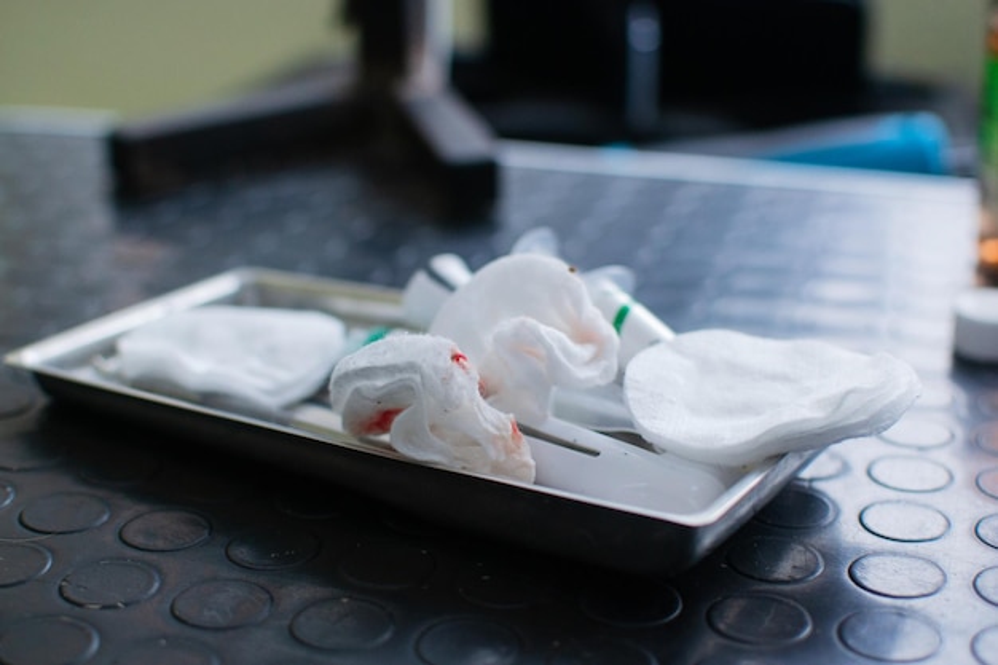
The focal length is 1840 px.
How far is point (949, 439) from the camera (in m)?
0.485
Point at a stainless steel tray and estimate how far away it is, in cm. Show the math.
Position in the image: (381, 466)
Endpoints: (18, 351), (726, 536)
Size in pixels = sqrt((726 - 18)^2 + (536 - 351)^2) = 732 px
True size ≈ 17.0 cm
Distance = focal length * true size / size in pixels = 1840 * 17.0 / 732 = 42.7 cm
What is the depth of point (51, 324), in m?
0.586
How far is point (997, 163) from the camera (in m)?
0.610
